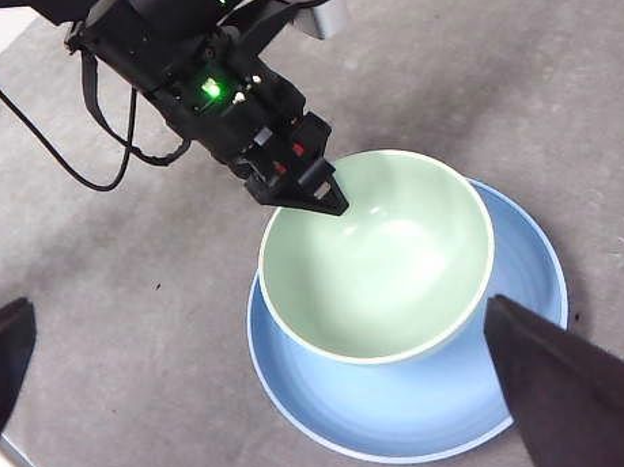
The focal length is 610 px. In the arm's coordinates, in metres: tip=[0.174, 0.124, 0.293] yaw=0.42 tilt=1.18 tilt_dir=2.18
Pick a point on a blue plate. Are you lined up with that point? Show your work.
Blue plate: pixel (431, 407)
Going straight down, the gripper lands: below the image
Gap right in the image ≈ -0.004 m
Gap up in the image ≈ 0.086 m
Image right, in the arm's axes = (cos(yaw), sin(yaw)) = (cos(0.42), sin(0.42)) = (0.913, 0.408)
Image up, in the arm's axes = (-sin(yaw), cos(yaw)) = (-0.408, 0.913)
Move = gap right × image right + gap up × image up = -0.004 × (0.913, 0.408) + 0.086 × (-0.408, 0.913) = (-0.039, 0.077) m
Target = tip + move = (0.174, 0.124) + (-0.039, 0.077) = (0.135, 0.201) m
Distance to move = √((-0.039)² + 0.077²) = 0.086 m
Lined up (within 0.02 m)? 0.086 ≥ 0.02, so no
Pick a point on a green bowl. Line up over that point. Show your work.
Green bowl: pixel (371, 285)
Going straight down, the gripper lands: below the image
Gap right in the image ≈ -0.023 m
Gap up in the image ≈ 0.155 m
Image right, in the arm's axes = (cos(yaw), sin(yaw)) = (cos(0.42), sin(0.42)) = (0.913, 0.408)
Image up, in the arm's axes = (-sin(yaw), cos(yaw)) = (-0.408, 0.913)
Move = gap right × image right + gap up × image up = -0.023 × (0.913, 0.408) + 0.155 × (-0.408, 0.913) = (-0.084, 0.132) m
Target = tip + move = (0.174, 0.124) + (-0.084, 0.132) = (0.090, 0.256) m
Distance to move = √((-0.084)² + 0.132²) = 0.156 m
Lined up before the move (within 0.02 m)? 0.156 ≥ 0.02, so no
